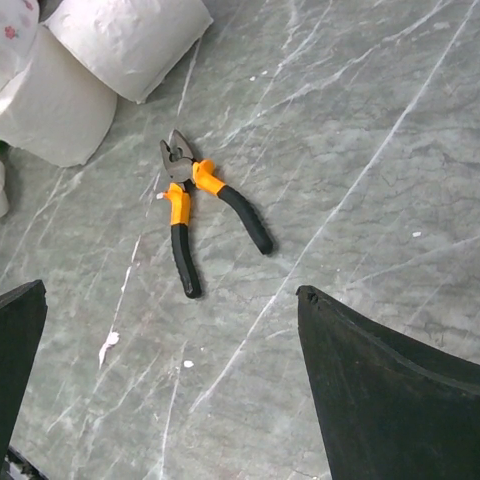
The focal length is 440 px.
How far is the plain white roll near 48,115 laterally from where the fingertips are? 0.119 meters to the left
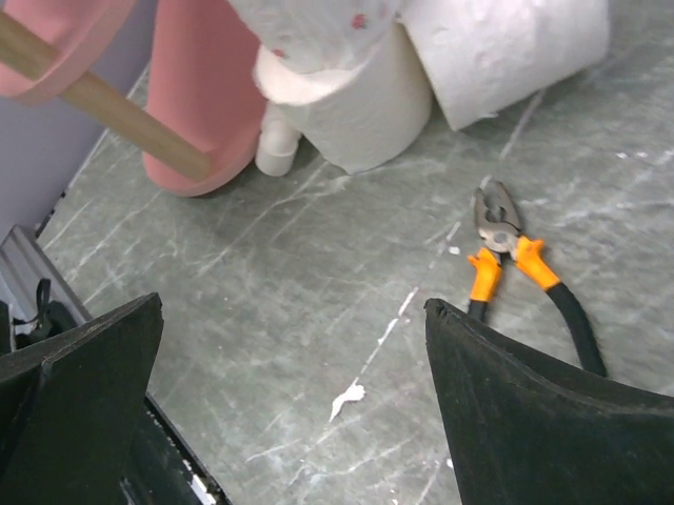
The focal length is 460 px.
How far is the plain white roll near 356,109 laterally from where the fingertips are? 0.040 meters to the right
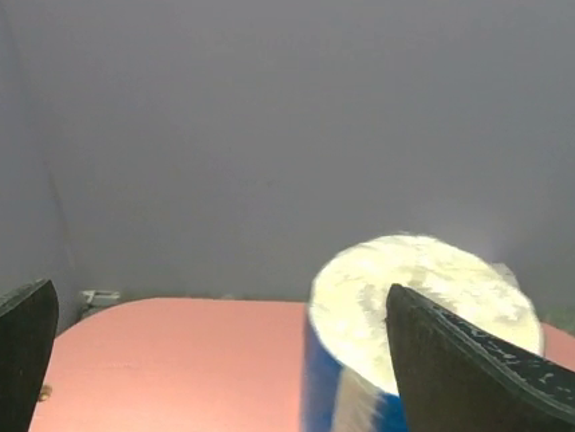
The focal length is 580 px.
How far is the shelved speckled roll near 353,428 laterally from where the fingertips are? 0.057 meters to the right
